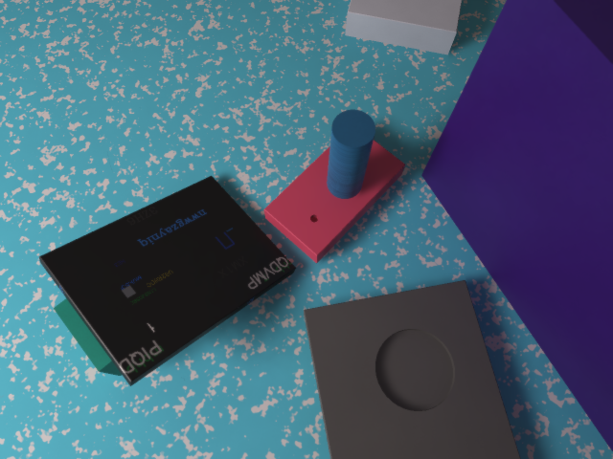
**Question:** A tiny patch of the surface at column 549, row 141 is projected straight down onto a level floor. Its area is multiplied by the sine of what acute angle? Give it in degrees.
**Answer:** 0°

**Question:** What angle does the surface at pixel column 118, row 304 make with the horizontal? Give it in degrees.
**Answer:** 22°

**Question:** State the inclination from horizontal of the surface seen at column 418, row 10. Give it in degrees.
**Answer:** 0°

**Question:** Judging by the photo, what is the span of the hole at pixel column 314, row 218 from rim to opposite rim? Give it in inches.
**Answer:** 0.2 inches

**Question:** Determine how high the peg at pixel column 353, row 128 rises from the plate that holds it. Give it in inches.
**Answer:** 2.5 inches

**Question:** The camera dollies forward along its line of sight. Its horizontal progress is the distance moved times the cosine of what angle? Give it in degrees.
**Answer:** 69°

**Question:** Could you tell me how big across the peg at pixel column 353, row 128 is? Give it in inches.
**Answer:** 0.9 inches

